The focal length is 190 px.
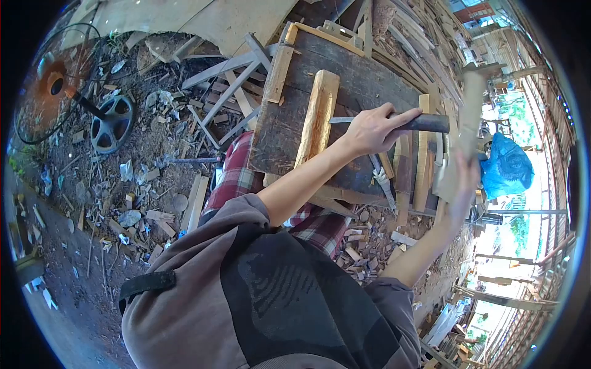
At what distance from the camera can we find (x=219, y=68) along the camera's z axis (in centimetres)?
70.5

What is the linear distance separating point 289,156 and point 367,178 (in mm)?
210

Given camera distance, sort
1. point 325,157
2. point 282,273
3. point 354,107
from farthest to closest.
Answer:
point 354,107
point 325,157
point 282,273

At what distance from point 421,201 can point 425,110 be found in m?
0.318

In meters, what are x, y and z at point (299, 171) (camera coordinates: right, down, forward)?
(0.011, -0.031, 0.340)

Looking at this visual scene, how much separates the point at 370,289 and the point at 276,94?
1.510 feet

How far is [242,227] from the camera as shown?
229 millimetres

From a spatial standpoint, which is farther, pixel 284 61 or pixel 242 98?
pixel 242 98

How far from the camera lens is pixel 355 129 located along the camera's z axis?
0.315 metres

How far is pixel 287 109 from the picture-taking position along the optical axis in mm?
382

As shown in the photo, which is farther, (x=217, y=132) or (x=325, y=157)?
(x=217, y=132)

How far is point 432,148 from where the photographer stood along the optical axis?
488mm

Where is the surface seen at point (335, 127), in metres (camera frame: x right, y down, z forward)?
(0.100, -0.146, 0.421)

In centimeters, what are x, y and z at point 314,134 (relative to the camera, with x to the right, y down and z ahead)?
(4.4, -11.2, 37.9)

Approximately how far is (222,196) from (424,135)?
2.138 ft

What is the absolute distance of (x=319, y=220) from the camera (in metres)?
0.634

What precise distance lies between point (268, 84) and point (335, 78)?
0.155 metres

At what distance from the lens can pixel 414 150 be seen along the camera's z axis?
508mm

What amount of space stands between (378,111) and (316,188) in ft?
0.587

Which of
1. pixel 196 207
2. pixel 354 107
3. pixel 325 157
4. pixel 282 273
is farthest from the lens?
pixel 196 207

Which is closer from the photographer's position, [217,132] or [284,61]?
[284,61]

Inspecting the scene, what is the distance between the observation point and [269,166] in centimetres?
38.1

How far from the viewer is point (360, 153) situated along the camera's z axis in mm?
323
